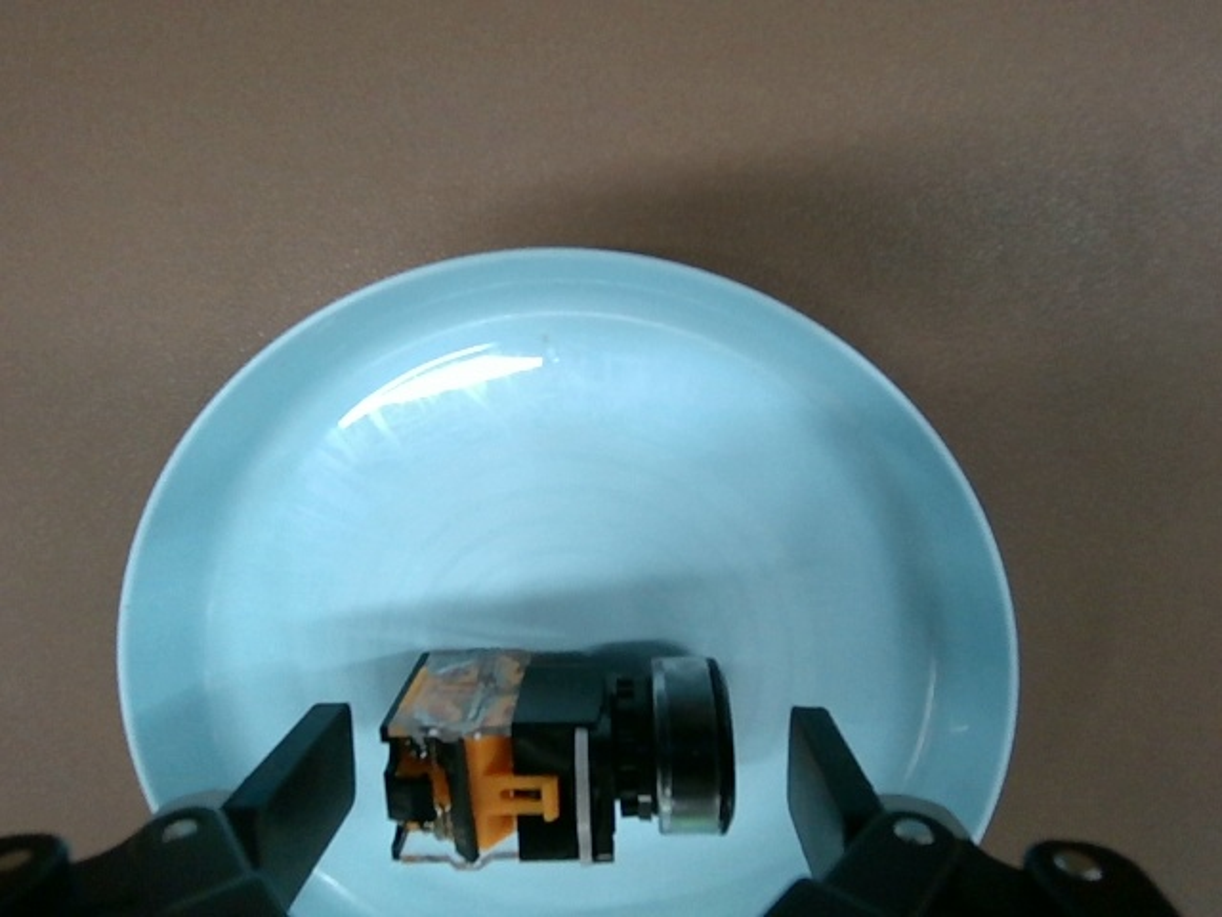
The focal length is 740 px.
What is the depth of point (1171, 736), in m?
0.17
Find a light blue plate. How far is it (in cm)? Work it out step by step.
Pixel: (537, 449)
Endpoints: (125, 583), (1005, 583)
Apparent size = 1005 - 125 = 880 px
Actual size ~ 17.5 cm
Distance = focal length * actual size / apparent size = 740 * 17.5 / 880 = 14.7 cm
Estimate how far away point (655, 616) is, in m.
0.16
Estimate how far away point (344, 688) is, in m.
0.17
